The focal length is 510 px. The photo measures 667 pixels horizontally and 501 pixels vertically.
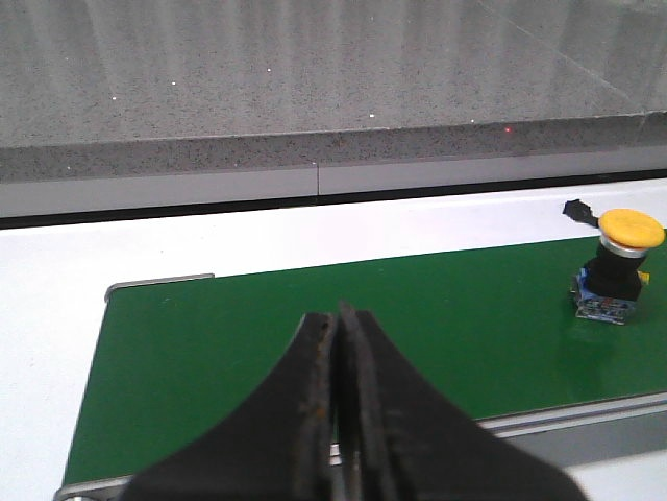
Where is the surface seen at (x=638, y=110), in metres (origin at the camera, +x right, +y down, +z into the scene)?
(0.348, -0.134, 0.590)

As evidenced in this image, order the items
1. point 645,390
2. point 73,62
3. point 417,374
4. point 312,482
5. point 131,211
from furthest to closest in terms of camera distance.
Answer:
point 73,62
point 131,211
point 645,390
point 417,374
point 312,482

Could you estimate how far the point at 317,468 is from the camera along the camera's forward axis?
62mm

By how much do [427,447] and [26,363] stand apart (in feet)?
1.44

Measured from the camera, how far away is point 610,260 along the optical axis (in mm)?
338

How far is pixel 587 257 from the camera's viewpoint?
16.42 inches

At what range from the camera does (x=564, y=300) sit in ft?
1.24

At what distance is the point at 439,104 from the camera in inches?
23.58

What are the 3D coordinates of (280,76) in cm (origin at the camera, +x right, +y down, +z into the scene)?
(-6.9, -19.5, 66.4)

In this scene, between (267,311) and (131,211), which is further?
(131,211)

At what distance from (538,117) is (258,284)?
0.38 metres

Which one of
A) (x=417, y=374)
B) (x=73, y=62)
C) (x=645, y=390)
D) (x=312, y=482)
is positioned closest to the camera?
(x=312, y=482)

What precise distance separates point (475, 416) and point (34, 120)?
526 mm

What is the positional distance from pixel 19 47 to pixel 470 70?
2.100 feet

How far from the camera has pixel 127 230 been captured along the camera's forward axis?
21.92 inches

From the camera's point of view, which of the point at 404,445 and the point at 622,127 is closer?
the point at 404,445

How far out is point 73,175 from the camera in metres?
0.54

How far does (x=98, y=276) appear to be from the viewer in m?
0.50

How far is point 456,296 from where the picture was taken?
0.38 meters

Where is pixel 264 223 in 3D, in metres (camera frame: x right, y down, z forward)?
(-0.078, -0.004, 0.568)

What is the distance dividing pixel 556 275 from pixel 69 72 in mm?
625

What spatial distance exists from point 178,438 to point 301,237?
0.29 meters
